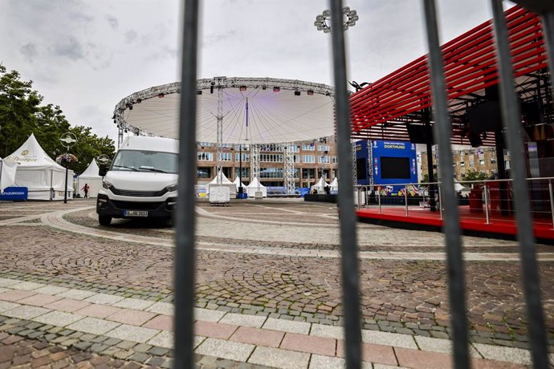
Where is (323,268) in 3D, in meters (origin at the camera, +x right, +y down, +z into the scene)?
(0.64, 1.16, 3.99)

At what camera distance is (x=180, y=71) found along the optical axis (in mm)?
678

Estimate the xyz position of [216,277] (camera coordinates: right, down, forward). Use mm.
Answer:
(-745, 1150, 3549)

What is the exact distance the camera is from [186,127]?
0.64 meters

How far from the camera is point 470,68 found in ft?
23.8

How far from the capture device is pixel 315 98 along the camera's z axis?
28844mm

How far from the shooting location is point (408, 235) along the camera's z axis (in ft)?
23.8

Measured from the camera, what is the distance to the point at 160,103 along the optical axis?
2773 cm

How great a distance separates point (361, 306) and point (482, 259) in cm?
295

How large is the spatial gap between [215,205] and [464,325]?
19.8 metres

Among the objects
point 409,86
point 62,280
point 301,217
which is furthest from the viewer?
point 301,217

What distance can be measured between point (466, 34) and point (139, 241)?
881 centimetres

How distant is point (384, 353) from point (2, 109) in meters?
30.6

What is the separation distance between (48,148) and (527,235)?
127 feet

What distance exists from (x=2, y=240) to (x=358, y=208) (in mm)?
10773

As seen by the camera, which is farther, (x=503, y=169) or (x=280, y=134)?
(x=280, y=134)

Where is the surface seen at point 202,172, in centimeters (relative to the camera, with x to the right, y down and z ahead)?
(-1853, -291, 7206)

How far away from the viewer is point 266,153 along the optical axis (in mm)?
75000

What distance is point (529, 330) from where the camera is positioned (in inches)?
27.4

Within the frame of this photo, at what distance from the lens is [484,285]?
3.28m

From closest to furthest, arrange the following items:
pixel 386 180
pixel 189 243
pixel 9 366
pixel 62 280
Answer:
pixel 189 243 < pixel 9 366 < pixel 62 280 < pixel 386 180

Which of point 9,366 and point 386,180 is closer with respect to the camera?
point 9,366

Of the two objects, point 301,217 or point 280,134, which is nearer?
point 301,217
